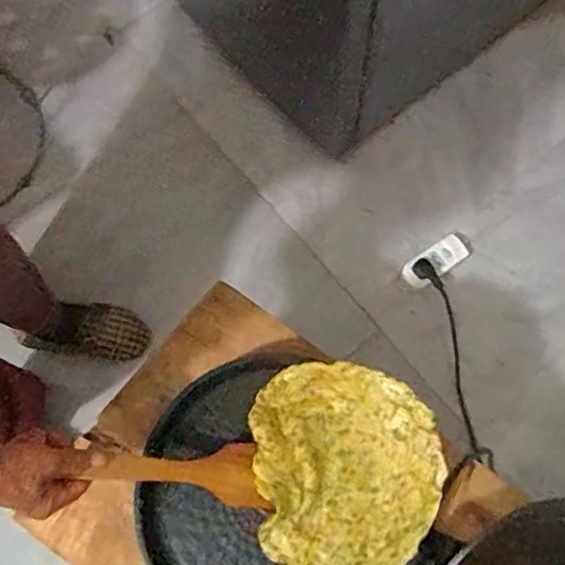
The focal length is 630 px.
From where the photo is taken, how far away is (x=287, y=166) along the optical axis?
3.895 feet

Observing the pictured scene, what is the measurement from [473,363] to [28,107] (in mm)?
972

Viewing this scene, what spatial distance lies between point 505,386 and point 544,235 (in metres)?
0.304

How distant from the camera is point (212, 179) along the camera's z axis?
3.927ft

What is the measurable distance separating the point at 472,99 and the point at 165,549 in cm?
103.6

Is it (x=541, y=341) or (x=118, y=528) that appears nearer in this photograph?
(x=118, y=528)

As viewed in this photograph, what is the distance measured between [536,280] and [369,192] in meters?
0.345

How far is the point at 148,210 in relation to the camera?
4.034 ft

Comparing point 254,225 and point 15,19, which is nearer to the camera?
point 254,225

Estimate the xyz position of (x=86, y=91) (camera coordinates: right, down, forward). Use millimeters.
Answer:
(-395, -387, 1266)

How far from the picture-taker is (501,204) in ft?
3.915

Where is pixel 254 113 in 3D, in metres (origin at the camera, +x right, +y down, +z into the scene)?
(-0.056, -0.331, 1.220)

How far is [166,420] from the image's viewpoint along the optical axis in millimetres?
708

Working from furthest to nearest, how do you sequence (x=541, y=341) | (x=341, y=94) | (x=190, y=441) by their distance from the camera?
(x=341, y=94)
(x=541, y=341)
(x=190, y=441)

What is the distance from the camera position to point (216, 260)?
3.983 feet

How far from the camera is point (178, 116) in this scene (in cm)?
120.9

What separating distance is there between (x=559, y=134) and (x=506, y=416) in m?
0.577

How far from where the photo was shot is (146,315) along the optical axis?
3.985 feet

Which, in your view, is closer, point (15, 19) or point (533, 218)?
point (533, 218)

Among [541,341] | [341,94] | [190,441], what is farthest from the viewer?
[341,94]

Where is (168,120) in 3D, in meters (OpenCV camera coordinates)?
(-0.221, -0.315, 1.215)

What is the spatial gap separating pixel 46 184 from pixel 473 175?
0.839 meters

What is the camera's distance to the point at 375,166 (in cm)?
122.4
